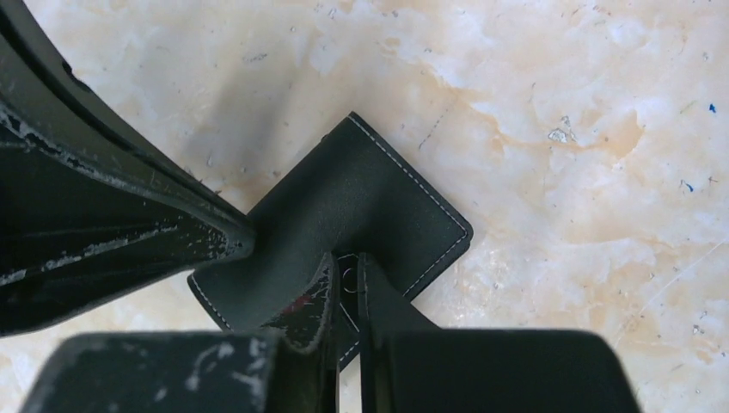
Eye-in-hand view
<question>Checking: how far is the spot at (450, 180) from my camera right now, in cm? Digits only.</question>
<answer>16.5</answer>
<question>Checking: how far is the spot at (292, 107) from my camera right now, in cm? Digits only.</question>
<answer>17.0</answer>
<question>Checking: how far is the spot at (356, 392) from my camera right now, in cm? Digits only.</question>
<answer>5.4</answer>
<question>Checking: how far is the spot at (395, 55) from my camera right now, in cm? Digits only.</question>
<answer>16.5</answer>
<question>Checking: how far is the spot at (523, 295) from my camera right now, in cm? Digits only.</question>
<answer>16.3</answer>
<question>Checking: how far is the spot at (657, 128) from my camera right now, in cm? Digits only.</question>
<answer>15.7</answer>
